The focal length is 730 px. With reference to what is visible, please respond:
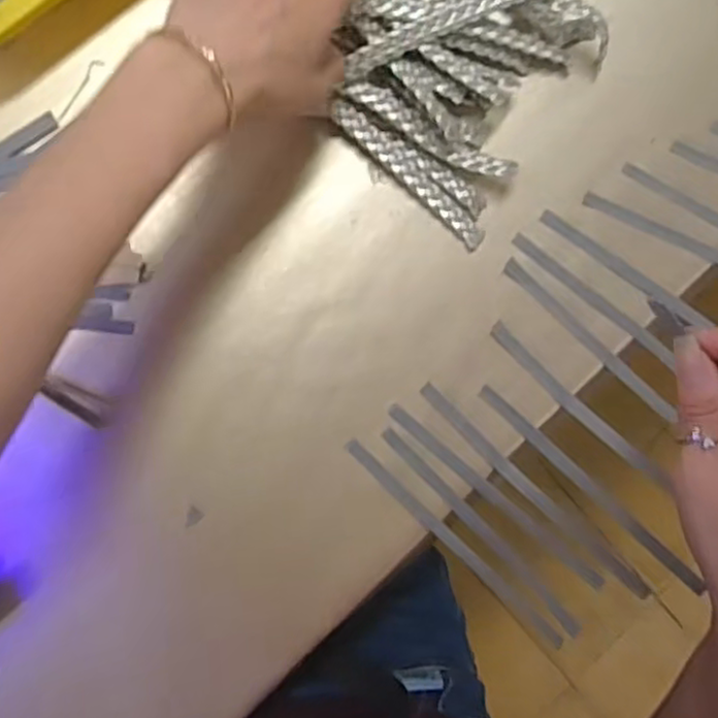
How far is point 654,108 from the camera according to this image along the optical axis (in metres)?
0.443

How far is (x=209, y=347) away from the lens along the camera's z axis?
411 mm

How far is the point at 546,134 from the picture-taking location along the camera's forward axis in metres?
0.437

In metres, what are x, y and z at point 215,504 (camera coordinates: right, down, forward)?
(-0.080, 0.082, 0.409)

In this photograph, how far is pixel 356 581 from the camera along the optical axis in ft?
1.360

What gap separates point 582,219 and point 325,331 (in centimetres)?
17.1

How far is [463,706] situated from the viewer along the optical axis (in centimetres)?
48.9

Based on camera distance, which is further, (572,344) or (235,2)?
(572,344)

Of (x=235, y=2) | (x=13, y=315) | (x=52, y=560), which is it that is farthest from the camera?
(x=52, y=560)

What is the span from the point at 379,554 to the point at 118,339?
18.9cm

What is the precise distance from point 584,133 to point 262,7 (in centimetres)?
21.6

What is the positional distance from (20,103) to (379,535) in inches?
12.45

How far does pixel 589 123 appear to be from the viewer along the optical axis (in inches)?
17.34

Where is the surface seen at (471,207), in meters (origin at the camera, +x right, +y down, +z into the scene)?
(0.066, -0.089, 0.428)

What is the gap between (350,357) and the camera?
1.371 feet

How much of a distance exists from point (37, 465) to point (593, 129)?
1.220 feet

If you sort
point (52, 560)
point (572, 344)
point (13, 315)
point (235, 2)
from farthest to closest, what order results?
point (572, 344) → point (52, 560) → point (235, 2) → point (13, 315)

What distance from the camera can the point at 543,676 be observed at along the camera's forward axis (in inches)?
46.25

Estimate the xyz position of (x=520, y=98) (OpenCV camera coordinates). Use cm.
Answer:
(9.7, -15.6, 43.7)

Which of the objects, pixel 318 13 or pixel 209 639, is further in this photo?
pixel 209 639

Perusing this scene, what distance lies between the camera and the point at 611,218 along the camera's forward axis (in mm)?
443

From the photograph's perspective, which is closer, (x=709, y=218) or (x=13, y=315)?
(x=13, y=315)

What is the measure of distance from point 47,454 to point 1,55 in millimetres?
223
